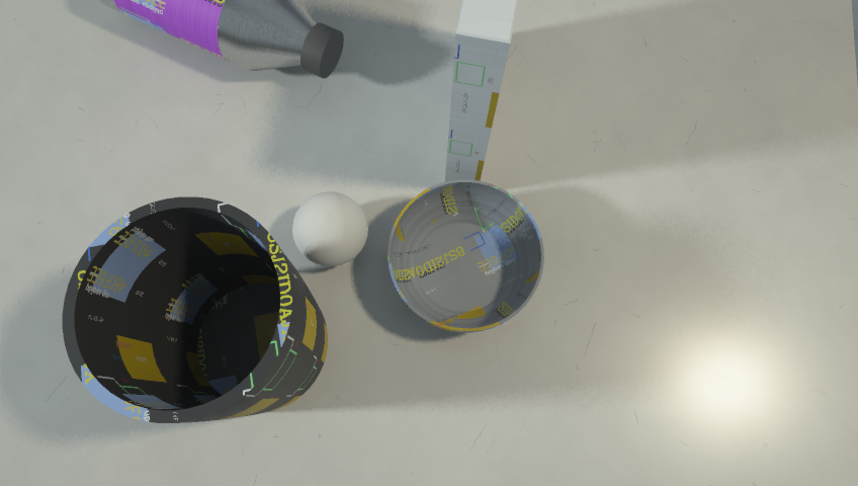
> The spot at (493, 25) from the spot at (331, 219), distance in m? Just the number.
0.151
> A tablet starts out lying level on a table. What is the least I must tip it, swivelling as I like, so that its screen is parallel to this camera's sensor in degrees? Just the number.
15
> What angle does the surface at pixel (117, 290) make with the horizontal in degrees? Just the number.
89
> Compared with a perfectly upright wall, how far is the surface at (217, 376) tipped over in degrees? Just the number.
90
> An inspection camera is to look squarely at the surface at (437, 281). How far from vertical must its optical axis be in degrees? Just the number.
0
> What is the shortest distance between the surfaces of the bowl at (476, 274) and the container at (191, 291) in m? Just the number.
0.042
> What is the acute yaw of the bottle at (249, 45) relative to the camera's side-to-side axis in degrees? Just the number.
26
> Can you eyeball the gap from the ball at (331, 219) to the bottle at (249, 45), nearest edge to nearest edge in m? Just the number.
0.074
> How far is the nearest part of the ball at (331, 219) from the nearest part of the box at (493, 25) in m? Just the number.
0.053
